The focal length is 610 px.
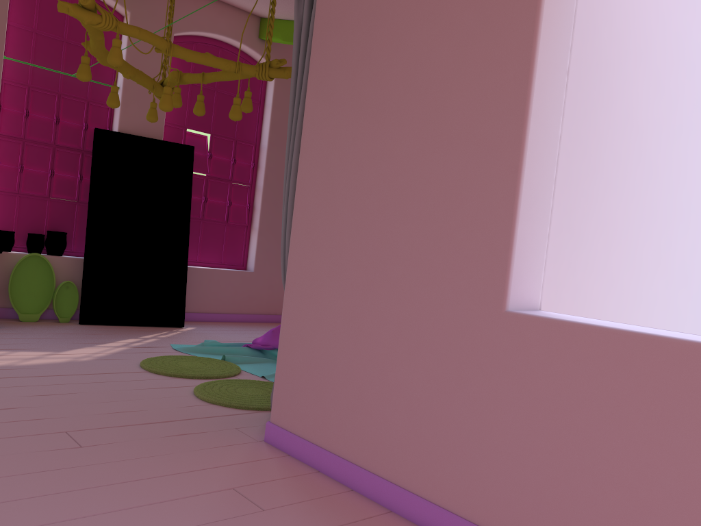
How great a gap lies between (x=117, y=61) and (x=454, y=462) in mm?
3250

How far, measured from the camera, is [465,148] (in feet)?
8.05

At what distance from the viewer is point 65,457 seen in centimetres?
278

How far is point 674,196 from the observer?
3.36 m

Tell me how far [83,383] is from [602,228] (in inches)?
135

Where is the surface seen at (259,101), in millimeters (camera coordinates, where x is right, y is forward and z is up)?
(-1273, 8518, 2360)

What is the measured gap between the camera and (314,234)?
10.3 feet

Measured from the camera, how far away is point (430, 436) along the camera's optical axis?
2.48 meters

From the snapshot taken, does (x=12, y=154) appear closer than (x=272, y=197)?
Yes

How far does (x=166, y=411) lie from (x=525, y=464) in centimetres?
232

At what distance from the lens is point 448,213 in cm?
249

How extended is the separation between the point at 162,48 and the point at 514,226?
10.3ft

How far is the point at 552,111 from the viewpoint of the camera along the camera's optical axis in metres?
2.35

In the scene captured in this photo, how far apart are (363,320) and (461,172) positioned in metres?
0.83

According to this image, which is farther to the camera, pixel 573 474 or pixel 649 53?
pixel 649 53

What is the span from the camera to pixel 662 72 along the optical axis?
3123 mm

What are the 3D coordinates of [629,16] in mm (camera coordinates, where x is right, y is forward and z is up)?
(1305, 2840, 1184)

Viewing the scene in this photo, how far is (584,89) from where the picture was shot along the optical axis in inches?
104

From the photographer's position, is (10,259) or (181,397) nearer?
(181,397)

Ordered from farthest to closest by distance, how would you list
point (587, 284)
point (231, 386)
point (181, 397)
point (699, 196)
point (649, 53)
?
point (231, 386) → point (181, 397) → point (699, 196) → point (649, 53) → point (587, 284)

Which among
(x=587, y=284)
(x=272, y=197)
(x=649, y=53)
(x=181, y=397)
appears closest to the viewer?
(x=587, y=284)

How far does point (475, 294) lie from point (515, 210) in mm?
358

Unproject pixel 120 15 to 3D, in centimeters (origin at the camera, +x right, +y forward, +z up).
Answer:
(-271, 715, 300)
